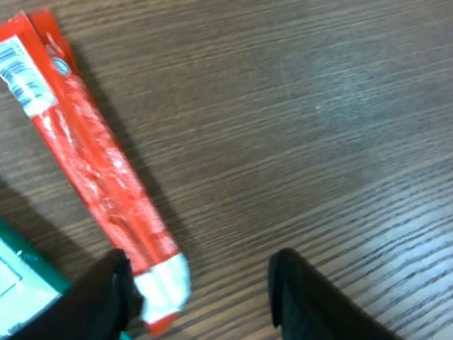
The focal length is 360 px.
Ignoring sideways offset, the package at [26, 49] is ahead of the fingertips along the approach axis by 78 mm.
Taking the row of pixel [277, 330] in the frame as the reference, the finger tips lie above it.
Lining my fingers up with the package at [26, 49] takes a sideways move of 72 mm to the left.
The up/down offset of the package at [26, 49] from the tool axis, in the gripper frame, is 40 mm up.
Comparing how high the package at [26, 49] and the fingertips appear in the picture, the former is higher.
